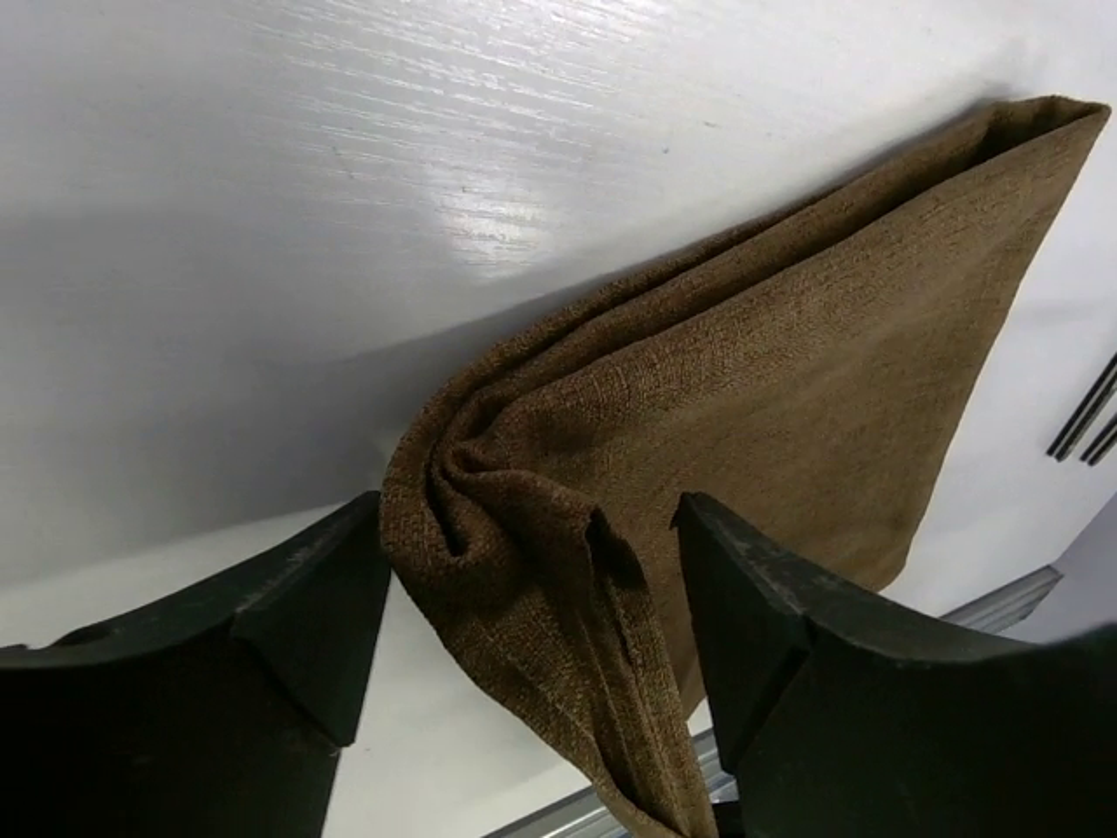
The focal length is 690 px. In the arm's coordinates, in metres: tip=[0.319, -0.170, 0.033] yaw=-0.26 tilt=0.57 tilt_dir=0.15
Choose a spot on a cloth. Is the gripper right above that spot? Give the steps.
Cloth: pixel (786, 367)
Spot straight below the gripper: (536, 503)
Gap right in the picture: about 0.080 m
Gap up in the picture: about 0.005 m
Picture right, in the arm's axes = (cos(yaw), sin(yaw)) = (cos(-0.26), sin(-0.26)) = (0.966, -0.257)
Picture up, in the arm's axes = (-sin(yaw), cos(yaw)) = (0.257, 0.966)
Move = gap right * picture right + gap up * picture up = 0.080 * (0.966, -0.257) + 0.005 * (0.257, 0.966) = (0.079, -0.016) m
Goal = tip + move = (0.319, -0.170) + (0.079, -0.016) = (0.398, -0.186) m
Distance to move = sqrt(0.079^2 + (-0.016)^2) = 0.081 m
Lined up (within 0.02 m)? 0.081 >= 0.02, so no
